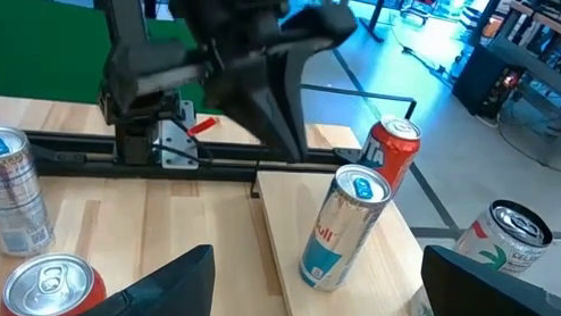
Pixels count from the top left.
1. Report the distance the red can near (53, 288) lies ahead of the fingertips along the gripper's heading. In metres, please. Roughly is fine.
About 0.12 metres along the axis.
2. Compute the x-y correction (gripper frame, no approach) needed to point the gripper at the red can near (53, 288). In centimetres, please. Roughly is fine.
The gripper should go 18 centimetres to the left and 9 centimetres down.
